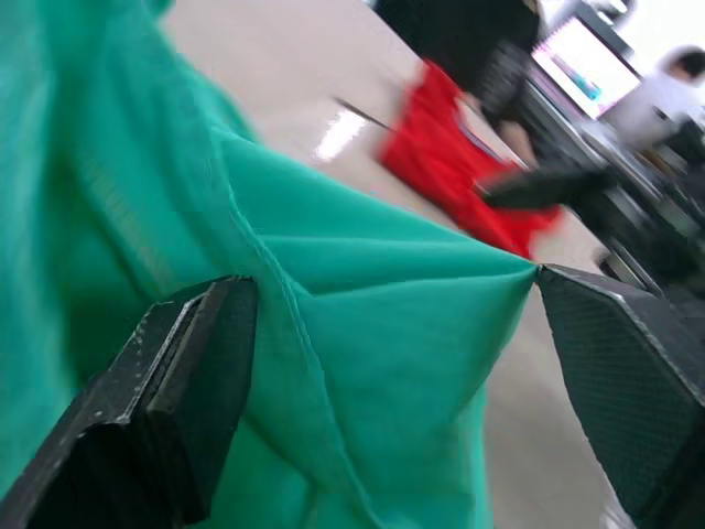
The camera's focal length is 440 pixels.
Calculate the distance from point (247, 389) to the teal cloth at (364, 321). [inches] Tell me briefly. The estimated distance from the teal cloth at (364, 321) to point (247, 389) is 1.2 inches.
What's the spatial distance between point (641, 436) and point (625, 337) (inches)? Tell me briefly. The real-world distance between point (641, 436) and point (625, 337) is approximately 0.6 inches.
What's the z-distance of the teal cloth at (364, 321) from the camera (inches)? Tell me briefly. Looking through the camera, the teal cloth at (364, 321) is about 4.0 inches away.
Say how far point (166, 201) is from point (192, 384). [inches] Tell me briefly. The segment joining point (166, 201) and point (192, 384) has a length of 2.0 inches.
